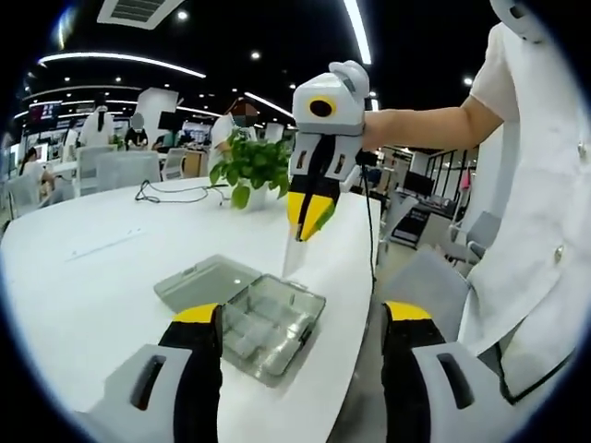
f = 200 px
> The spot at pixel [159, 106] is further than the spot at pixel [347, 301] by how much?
309.5 cm
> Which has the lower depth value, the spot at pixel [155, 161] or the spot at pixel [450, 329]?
the spot at pixel [450, 329]
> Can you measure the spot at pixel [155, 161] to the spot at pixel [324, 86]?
123.2 cm
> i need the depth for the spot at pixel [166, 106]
363.7 cm
